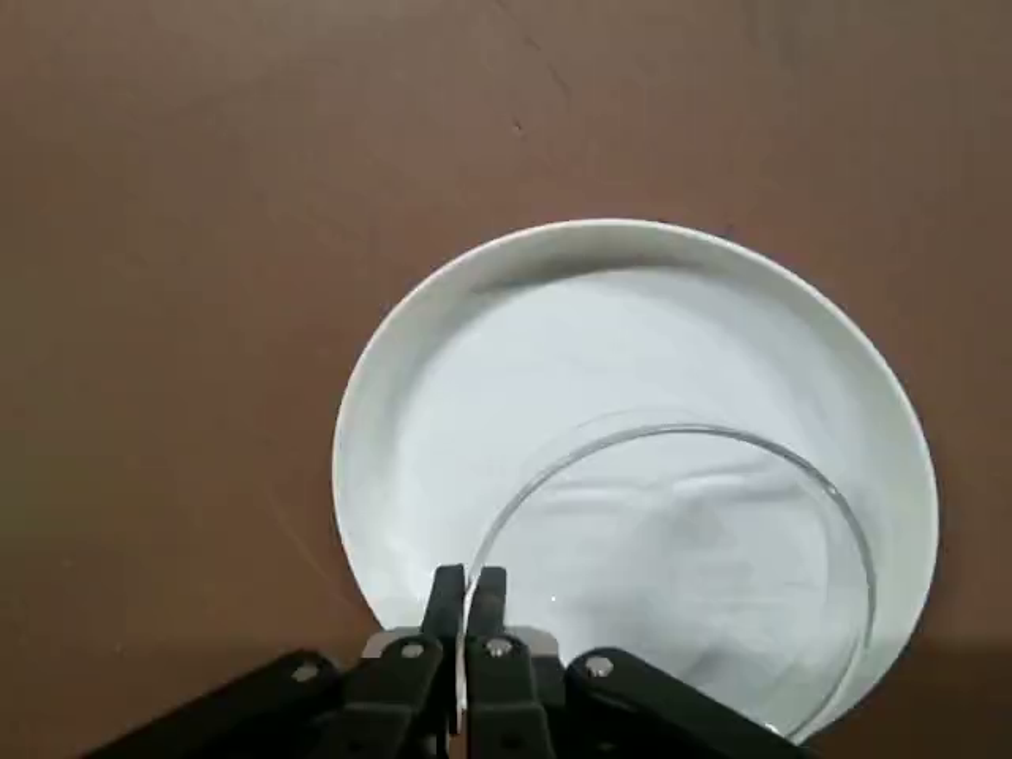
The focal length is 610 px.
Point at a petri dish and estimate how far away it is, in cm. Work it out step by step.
Position in the image: (693, 546)
Edges: (502, 493), (870, 619)
Apparent size = √((870 - 502)² + (619 - 493)²) = 389 px
Real size ≈ 11.9 cm
Depth = focal length · real size / apparent size = 610 · 11.9 / 389 = 18.7 cm
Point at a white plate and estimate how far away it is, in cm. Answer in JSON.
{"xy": [571, 323], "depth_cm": 19.1}
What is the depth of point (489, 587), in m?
0.137
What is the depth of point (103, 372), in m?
0.252
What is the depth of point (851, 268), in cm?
16.9
